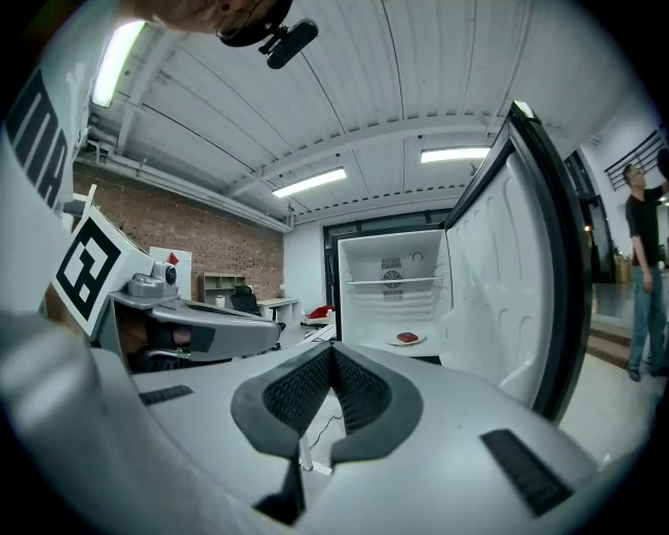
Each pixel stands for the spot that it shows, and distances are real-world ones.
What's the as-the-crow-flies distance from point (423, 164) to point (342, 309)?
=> 2.84 m
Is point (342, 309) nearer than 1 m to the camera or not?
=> Yes
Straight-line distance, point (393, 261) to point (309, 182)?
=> 1.96 m
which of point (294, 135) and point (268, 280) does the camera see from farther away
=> Point (268, 280)
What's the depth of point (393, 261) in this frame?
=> 0.70 m
